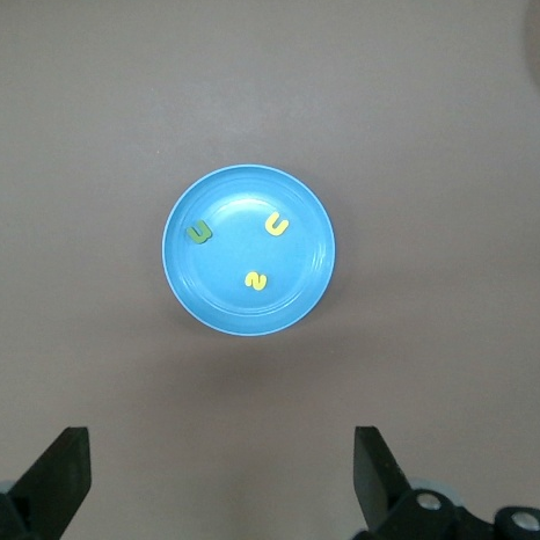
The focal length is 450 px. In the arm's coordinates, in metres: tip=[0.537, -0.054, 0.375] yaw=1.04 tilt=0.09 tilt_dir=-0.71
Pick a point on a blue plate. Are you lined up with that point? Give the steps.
Blue plate: pixel (249, 274)
Going straight down, the gripper lands at: (248, 263)
Gap right in the picture ≈ 0.002 m
Gap up in the picture ≈ -0.013 m
Picture right, in the arm's axes = (cos(yaw), sin(yaw)) = (cos(1.04), sin(1.04)) = (0.506, 0.862)
Picture up, in the arm's axes = (-sin(yaw), cos(yaw)) = (-0.862, 0.506)
Move = gap right × picture right + gap up × picture up = 0.002 × (0.506, 0.862) + (-0.013) × (-0.862, 0.506) = (0.012, -0.005) m
Goal = tip + move = (0.537, -0.054) + (0.012, -0.005) = (0.549, -0.059) m
Distance to move = √(0.012² + (-0.005)²) = 0.013 m
Lined up (within 0.02 m)? 0.013 < 0.02, so yes
